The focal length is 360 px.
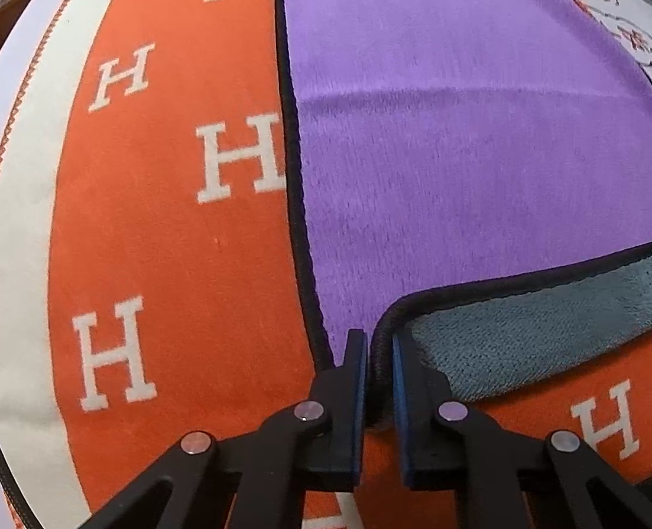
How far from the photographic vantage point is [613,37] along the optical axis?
7.58 inches

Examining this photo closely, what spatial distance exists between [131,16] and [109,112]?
11.0 cm

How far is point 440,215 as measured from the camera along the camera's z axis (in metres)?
0.16

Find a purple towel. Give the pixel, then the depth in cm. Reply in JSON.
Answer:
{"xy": [469, 133], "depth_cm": 17.0}

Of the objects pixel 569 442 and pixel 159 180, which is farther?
pixel 159 180

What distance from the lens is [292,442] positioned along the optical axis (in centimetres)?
6.8

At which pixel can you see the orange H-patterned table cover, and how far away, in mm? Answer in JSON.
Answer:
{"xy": [156, 215], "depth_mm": 163}

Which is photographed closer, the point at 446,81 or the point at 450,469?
the point at 450,469

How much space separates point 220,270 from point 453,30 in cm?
20.5

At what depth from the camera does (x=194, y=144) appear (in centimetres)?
17.4

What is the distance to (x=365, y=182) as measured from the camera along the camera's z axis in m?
0.16

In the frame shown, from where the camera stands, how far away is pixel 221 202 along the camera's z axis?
0.540 feet

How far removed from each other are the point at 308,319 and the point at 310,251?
0.095 ft

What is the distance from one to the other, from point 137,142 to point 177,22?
0.357ft

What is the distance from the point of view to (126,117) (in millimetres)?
180

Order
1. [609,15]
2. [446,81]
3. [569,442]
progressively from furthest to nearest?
[609,15], [446,81], [569,442]

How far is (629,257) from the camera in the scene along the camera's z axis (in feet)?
0.43

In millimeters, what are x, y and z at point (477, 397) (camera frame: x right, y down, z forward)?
(56, 52, 124)

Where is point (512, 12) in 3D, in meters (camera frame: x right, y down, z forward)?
(0.138, -0.195, 0.203)
